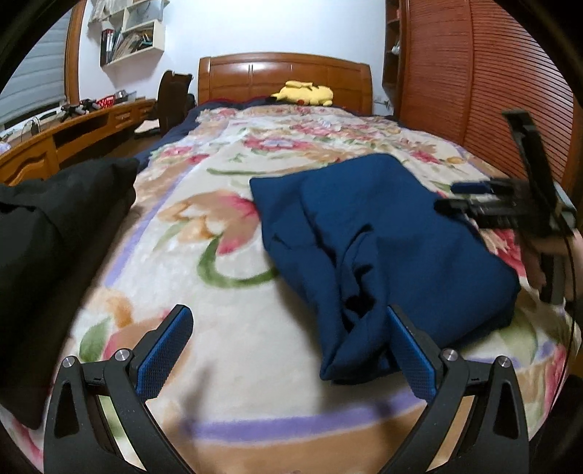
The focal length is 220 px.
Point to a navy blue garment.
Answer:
(382, 237)

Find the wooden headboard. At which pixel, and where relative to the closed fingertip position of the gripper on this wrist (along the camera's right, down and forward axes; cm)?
(284, 73), offset (-0.7, -128.9, 115.5)

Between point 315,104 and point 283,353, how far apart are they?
1.541 meters

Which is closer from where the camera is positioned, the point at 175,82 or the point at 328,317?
the point at 328,317

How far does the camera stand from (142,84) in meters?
1.187

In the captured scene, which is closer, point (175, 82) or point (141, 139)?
point (175, 82)

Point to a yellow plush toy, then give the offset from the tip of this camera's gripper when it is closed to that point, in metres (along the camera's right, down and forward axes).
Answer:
[304, 93], offset (0.127, -1.049, 1.117)

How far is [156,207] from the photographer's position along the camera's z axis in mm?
300

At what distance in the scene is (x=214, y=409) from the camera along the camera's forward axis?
0.339ft

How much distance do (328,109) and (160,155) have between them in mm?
1116

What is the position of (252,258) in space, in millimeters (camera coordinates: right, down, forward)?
(-32, 12, 221)

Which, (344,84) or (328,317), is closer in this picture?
(328,317)

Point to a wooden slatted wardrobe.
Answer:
(473, 91)

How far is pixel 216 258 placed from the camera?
0.717 feet

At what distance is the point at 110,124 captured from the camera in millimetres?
846

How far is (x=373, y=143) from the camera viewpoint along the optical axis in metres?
0.675

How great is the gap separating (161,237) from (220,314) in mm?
138

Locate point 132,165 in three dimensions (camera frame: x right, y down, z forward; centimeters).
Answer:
(-21.1, -11.1, 24.4)

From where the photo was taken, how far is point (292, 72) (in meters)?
1.286

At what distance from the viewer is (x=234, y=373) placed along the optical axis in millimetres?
127

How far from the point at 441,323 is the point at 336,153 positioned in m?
0.517
